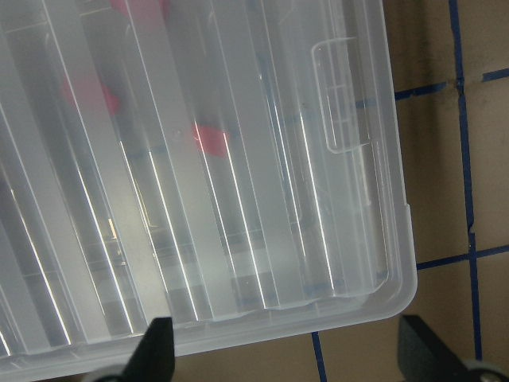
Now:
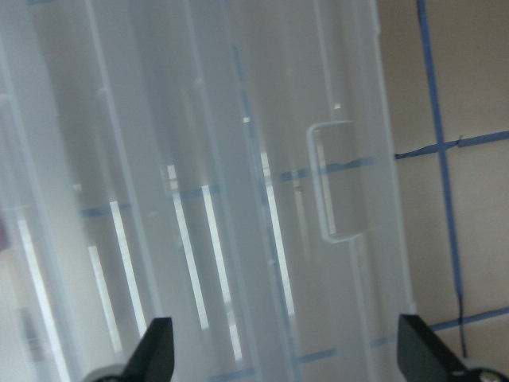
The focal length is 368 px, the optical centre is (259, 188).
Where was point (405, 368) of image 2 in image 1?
on the gripper
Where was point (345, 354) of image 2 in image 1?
out of view
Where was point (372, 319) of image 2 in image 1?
out of view
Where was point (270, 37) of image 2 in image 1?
out of view
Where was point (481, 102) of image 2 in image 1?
out of view
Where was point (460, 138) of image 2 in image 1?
out of view
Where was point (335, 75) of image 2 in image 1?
out of view
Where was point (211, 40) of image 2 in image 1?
out of view
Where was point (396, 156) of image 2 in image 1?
out of view
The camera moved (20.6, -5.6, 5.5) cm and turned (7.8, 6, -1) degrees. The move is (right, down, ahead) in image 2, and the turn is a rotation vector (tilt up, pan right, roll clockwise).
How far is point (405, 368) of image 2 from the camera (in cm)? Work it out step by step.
Same point in image 1: it moves with the camera, so can't triangulate
Depth: about 13.9 cm
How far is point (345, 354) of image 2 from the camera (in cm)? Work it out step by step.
Same point in image 1: out of view, so can't triangulate
Depth: about 47.6 cm
